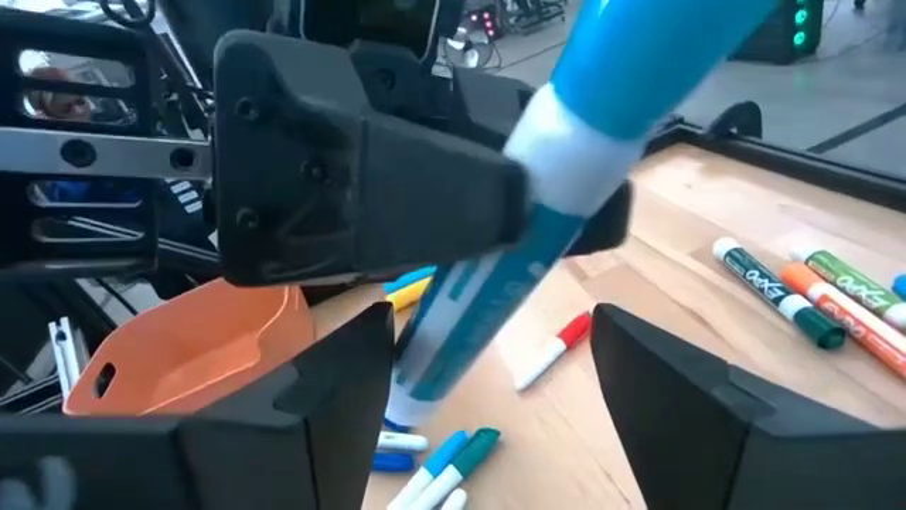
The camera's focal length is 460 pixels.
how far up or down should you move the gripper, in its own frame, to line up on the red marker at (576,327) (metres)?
0.129 m down
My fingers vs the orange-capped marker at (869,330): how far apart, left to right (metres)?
0.243 m right
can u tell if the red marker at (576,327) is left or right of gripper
right
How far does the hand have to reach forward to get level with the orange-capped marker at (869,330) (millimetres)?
148 mm
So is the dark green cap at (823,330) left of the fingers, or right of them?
right
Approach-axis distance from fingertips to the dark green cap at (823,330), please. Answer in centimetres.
15.6 cm
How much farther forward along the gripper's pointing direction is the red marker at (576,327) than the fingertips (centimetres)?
22.7 cm
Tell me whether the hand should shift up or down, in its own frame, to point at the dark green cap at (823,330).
down
